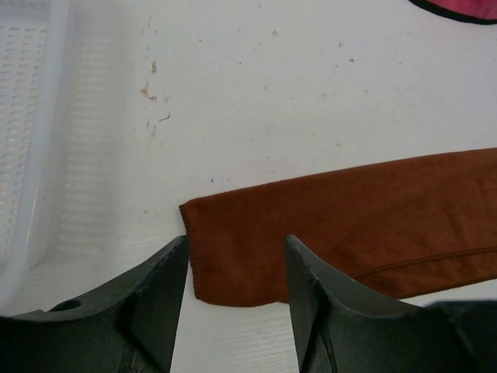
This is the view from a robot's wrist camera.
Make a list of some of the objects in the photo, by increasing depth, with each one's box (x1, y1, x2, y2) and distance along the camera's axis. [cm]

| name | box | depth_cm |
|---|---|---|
| white plastic basket | [0, 0, 74, 307] | 34.0 |
| brown cloth | [180, 148, 497, 306] | 34.8 |

